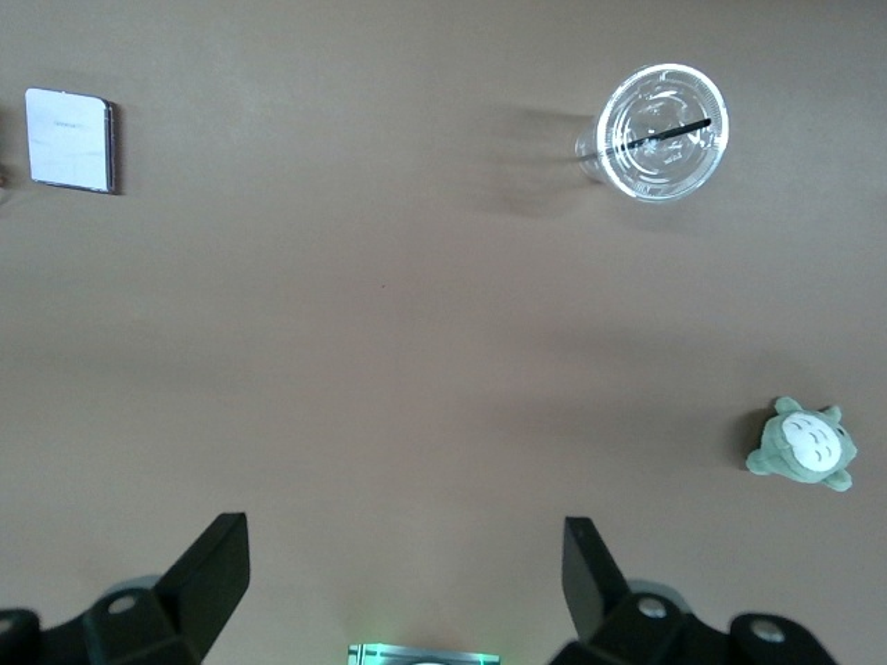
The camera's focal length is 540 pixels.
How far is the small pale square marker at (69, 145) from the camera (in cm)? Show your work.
Real size: about 8.5 cm
Edge pixels: (69, 93), (69, 186)
Size in pixels = 186 - 93 = 93 px
Distance from the camera = focal length * real size / size in pixels = 540 * 8.5 / 93 = 49.4 cm
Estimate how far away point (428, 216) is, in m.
0.546
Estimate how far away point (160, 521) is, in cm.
63.3
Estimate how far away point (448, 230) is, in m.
0.550
